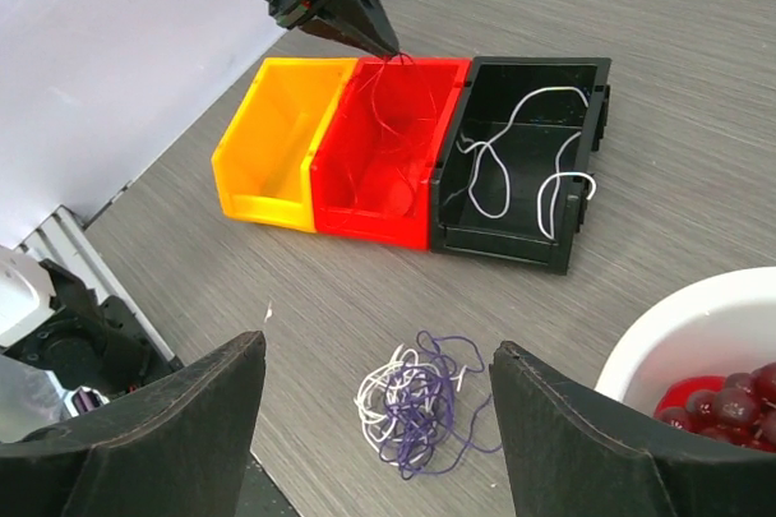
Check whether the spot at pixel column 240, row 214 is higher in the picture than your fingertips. Yes.
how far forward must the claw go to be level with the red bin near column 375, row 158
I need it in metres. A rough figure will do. 0.37 m.
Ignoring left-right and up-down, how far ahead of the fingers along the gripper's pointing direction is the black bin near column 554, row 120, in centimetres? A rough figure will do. 35 cm.
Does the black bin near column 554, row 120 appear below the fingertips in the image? No.
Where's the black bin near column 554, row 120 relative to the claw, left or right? Right.
